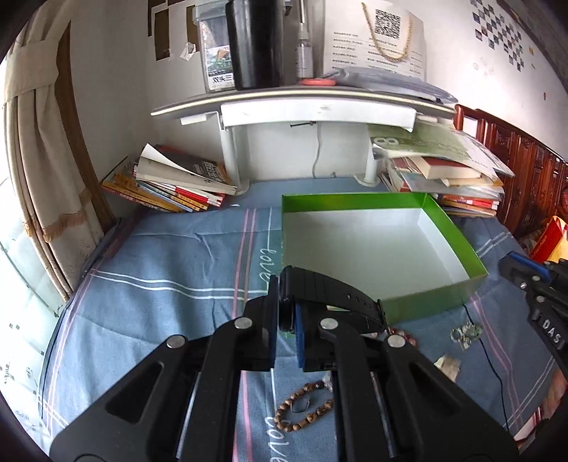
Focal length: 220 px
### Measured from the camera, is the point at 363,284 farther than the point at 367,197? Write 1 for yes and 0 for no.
0

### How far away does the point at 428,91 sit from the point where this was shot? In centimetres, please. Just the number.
23.2

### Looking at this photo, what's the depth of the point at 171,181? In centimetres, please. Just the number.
36.9

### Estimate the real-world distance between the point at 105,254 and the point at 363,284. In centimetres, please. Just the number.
50.4

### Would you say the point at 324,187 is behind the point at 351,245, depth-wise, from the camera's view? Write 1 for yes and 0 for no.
1

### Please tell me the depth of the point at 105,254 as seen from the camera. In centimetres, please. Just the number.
35.0

